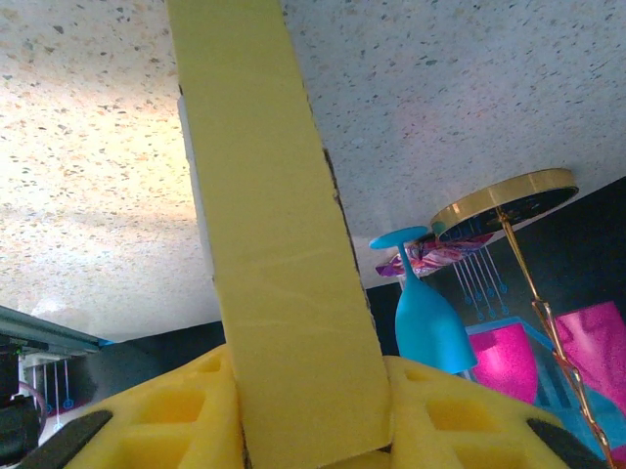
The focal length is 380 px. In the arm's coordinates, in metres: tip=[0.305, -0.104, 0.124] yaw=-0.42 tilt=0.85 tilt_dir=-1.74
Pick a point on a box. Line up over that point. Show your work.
Box: at (264, 224)
Where the gripper would land: (222, 13)
Error right in the picture ≈ -0.002 m
Error up in the picture ≈ 0.022 m, after correcting for the viewing angle (in raw pixels, the point is below the landing spot)
Picture right, in the arm's axes = (cos(yaw), sin(yaw)) = (cos(-0.42), sin(-0.42)) = (0.913, -0.408)
Picture up, in the arm's axes = (-sin(yaw), cos(yaw)) = (0.408, 0.913)
Move = error right · picture right + error up · picture up = -0.002 · (0.913, -0.408) + 0.022 · (0.408, 0.913) = (0.007, 0.021) m
Goal = tip + move = (0.305, -0.104) + (0.007, 0.021) = (0.312, -0.083) m
Length of the move = √(0.007² + 0.021²) = 0.022 m
Lined up before the move (within 0.02 m)? 0.022 ≥ 0.02, so no
